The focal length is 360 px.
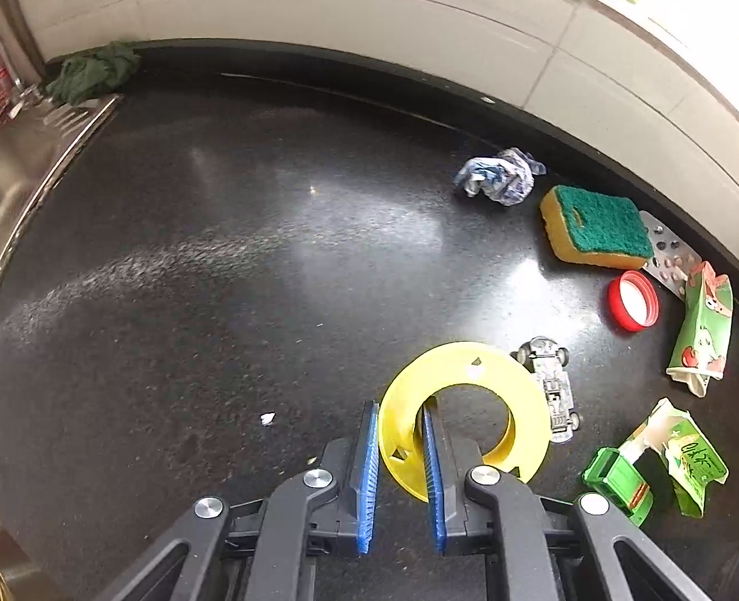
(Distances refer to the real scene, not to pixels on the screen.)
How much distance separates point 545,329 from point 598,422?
0.277ft

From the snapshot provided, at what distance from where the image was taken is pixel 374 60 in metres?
0.282

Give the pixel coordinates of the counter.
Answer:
(193, 248)

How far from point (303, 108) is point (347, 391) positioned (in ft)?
0.842

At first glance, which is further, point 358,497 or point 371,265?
point 371,265

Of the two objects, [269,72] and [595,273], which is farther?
[269,72]

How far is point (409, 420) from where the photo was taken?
0.377 feet

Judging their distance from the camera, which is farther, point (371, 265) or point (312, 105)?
point (312, 105)

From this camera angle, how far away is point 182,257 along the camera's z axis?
23.0 cm

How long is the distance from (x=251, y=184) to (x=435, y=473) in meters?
0.247

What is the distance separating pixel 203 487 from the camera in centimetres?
17.6

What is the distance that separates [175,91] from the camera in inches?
11.82

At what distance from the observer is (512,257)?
256mm

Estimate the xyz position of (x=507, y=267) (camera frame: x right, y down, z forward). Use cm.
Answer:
(10.3, -2.6, 25.2)

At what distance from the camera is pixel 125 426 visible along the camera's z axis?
18.3cm

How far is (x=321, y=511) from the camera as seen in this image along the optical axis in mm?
71

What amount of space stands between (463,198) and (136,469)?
31.3cm

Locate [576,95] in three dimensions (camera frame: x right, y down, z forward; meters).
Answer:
(0.181, -0.190, 0.240)
